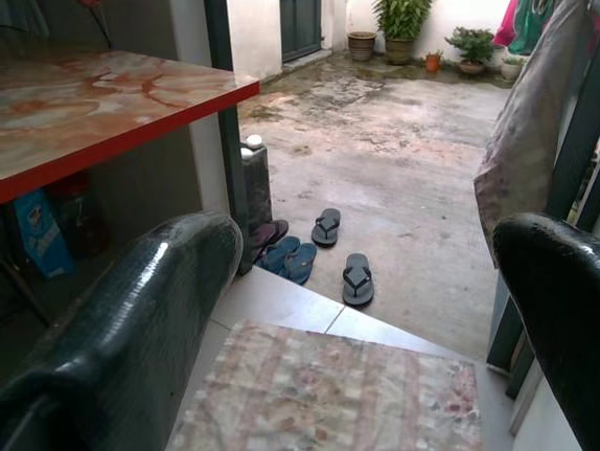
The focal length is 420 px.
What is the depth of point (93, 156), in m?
0.43
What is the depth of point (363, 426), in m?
0.92
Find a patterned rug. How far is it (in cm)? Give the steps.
Pixel: (284, 388)
Opposite edges: (203, 386), (475, 386)
Apparent span = 475 - 203 = 272 px
Real span ≈ 64.5 cm
Distance from the camera = focal length * real span / apparent span = 420 * 64.5 / 272 = 99.6 cm
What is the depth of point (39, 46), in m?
0.82
